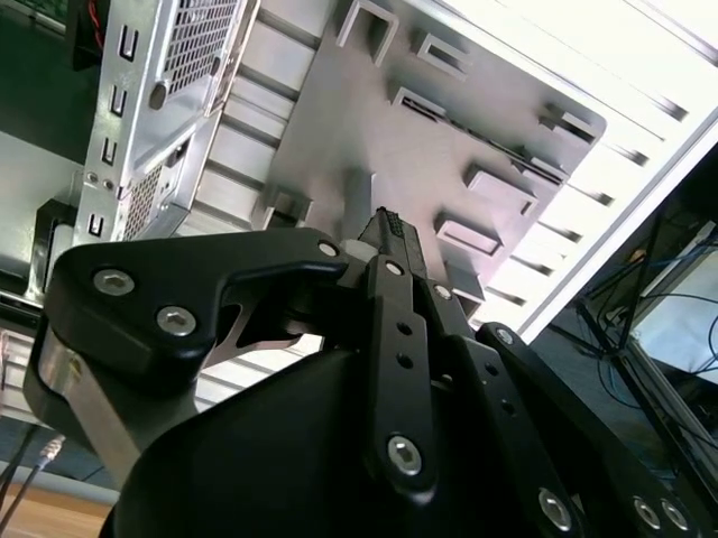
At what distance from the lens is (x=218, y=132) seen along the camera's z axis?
34.4cm

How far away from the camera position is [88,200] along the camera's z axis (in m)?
0.19

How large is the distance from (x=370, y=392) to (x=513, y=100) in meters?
0.31

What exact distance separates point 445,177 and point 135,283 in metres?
0.30

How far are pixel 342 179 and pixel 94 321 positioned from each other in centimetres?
29.8

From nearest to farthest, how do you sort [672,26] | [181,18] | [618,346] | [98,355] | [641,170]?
[98,355]
[181,18]
[672,26]
[641,170]
[618,346]

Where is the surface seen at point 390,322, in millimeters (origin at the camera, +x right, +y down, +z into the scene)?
(7, 12, 97)

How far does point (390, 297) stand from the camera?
110 mm

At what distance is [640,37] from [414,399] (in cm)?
34.5

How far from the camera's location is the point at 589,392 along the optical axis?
161.2 centimetres

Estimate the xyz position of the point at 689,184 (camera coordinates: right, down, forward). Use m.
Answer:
(0.860, -0.211, 1.140)

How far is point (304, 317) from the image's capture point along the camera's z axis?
11.7 centimetres

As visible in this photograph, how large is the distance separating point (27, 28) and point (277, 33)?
0.16 metres

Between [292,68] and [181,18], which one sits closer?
[181,18]

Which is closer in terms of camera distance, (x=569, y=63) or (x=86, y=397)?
(x=86, y=397)

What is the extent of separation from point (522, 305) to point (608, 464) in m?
0.36

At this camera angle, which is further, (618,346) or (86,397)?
(618,346)

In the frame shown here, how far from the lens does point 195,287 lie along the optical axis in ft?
0.28

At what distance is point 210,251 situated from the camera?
0.10 m

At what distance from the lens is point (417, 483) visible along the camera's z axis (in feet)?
0.21

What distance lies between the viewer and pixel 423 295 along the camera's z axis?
0.13 meters

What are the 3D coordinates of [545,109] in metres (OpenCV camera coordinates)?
(0.138, -0.115, 0.325)

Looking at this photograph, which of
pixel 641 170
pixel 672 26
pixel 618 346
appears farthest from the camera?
pixel 618 346
